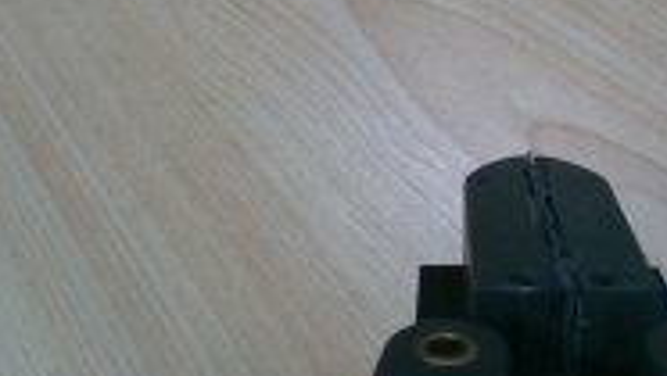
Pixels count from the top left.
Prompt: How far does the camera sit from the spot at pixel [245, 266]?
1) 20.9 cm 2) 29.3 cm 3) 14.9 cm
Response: 3)

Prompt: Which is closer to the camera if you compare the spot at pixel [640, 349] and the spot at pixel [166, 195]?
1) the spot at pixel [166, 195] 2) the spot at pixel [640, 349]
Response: 2)

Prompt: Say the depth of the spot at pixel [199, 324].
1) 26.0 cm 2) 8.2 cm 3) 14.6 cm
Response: 3)

